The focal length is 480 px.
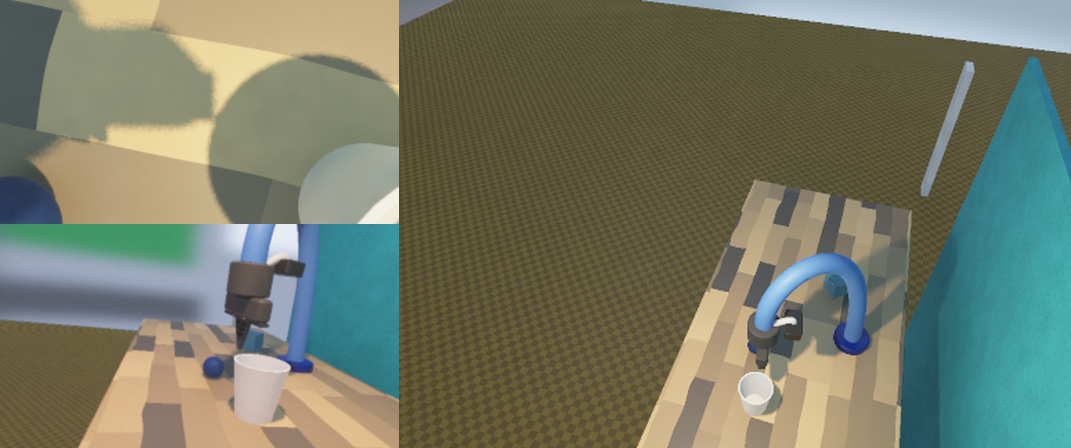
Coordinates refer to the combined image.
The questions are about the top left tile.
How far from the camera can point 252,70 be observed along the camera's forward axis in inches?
8.11

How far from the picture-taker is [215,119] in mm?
208

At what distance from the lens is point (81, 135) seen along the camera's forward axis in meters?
0.207

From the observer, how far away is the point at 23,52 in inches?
7.92

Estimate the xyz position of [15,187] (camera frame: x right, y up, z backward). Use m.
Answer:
(-0.070, -0.029, -0.180)

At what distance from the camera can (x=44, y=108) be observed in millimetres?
205

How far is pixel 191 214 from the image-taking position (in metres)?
0.214

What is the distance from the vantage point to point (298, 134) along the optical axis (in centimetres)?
21.1

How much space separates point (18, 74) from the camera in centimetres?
20.2

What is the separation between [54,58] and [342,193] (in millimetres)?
125

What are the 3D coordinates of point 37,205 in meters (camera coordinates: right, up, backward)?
(-0.061, -0.035, -0.180)

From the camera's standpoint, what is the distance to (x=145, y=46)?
7.99 inches

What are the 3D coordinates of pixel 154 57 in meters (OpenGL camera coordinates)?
(-0.019, 0.023, -0.204)
